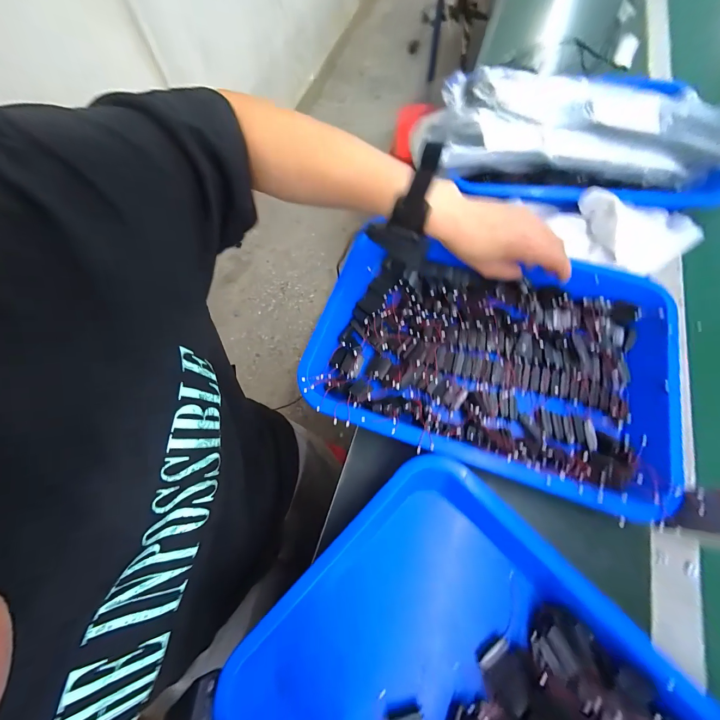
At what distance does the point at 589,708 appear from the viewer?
23.2 cm

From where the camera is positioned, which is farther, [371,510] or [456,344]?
[456,344]

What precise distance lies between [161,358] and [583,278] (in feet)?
1.440

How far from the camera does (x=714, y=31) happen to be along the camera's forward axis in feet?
3.489

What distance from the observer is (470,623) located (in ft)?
0.957

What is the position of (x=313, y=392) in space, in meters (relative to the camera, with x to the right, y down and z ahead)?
(-0.047, 0.033, 0.320)

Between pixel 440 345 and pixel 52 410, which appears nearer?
pixel 52 410

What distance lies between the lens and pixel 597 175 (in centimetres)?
42.4

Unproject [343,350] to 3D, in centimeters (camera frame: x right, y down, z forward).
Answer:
(-1.9, -1.1, 37.2)

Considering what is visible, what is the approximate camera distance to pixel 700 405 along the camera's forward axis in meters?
0.659

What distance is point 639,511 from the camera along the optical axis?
27.3 cm

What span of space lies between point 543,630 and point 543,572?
0.140ft

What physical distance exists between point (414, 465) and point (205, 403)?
0.621 feet

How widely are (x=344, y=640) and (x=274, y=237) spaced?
4.488 ft

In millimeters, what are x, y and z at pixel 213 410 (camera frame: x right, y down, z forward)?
(-121, 42, 262)

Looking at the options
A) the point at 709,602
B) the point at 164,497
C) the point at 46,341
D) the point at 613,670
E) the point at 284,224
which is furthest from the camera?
the point at 284,224

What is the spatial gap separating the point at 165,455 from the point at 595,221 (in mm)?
536

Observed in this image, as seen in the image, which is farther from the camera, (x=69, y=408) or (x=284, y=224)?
(x=284, y=224)

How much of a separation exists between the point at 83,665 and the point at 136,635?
0.029m

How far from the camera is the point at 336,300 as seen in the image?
37.1 centimetres

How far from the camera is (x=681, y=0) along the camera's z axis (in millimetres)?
1026

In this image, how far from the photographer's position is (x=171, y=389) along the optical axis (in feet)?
0.704

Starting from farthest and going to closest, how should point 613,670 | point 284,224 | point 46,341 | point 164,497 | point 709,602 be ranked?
point 284,224
point 709,602
point 613,670
point 164,497
point 46,341
